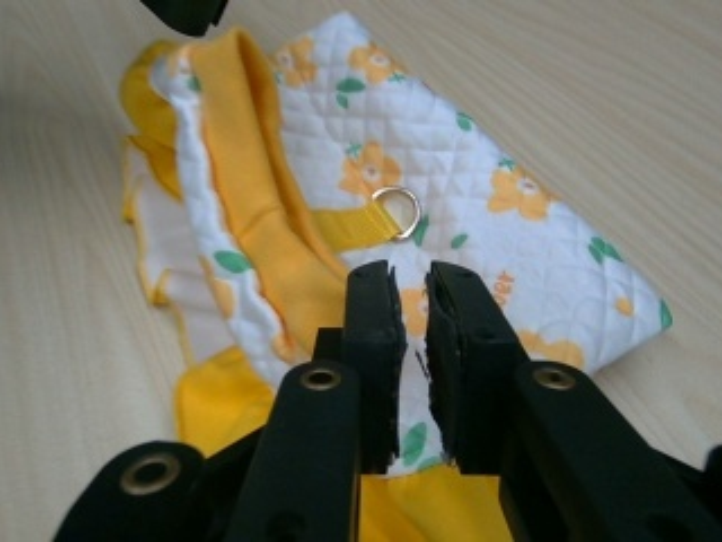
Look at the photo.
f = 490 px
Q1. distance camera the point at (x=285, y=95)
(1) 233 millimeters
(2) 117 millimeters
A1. (1) 233 millimeters

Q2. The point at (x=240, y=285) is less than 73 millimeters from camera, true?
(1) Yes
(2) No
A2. (2) No

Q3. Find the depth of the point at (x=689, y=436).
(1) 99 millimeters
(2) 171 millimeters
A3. (2) 171 millimeters

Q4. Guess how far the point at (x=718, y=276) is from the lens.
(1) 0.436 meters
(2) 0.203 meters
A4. (2) 0.203 meters

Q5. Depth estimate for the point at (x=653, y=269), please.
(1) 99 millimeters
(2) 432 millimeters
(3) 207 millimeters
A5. (3) 207 millimeters

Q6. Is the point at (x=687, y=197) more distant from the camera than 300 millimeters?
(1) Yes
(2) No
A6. (2) No

